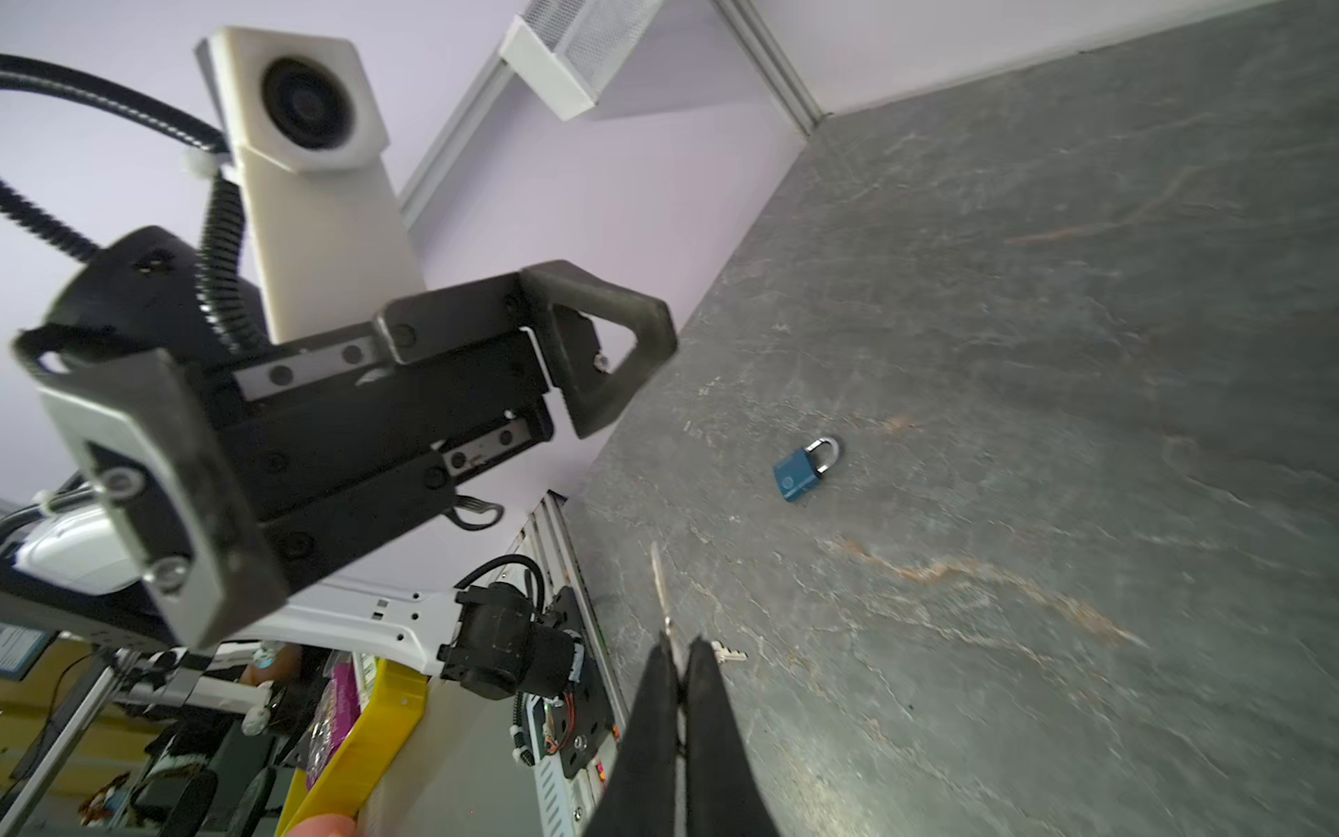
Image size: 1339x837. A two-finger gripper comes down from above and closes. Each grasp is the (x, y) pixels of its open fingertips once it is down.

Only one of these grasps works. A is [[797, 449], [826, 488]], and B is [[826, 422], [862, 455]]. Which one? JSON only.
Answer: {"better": "A", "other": "slips"}

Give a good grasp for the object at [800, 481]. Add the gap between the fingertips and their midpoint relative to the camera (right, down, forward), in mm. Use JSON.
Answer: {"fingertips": [[771, 495], [847, 427]], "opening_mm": 89, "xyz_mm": [118, 50, 423]}

